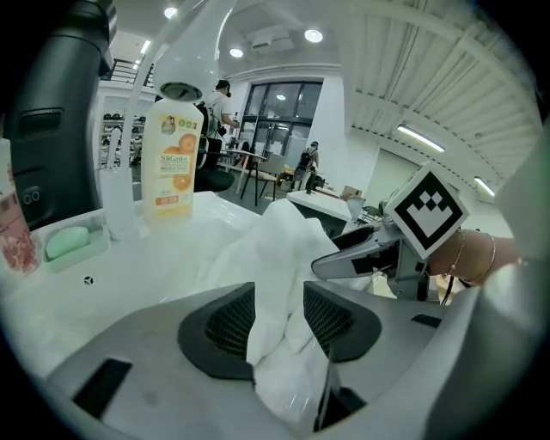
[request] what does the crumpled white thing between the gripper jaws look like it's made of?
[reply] Soft fabric, like cloth
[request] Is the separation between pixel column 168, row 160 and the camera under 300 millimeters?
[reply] yep
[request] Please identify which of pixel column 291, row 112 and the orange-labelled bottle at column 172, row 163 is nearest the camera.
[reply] The orange-labelled bottle at column 172, row 163 is the nearer one.
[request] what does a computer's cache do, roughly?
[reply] It keeps recently or often used data close by so it can be fetched faster.
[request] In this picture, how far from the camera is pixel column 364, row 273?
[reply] The depth is 131 millimeters.
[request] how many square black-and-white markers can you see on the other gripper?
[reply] There is one square marker on it.
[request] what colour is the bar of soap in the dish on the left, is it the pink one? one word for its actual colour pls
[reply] Green
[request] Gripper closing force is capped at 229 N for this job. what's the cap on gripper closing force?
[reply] 229 N
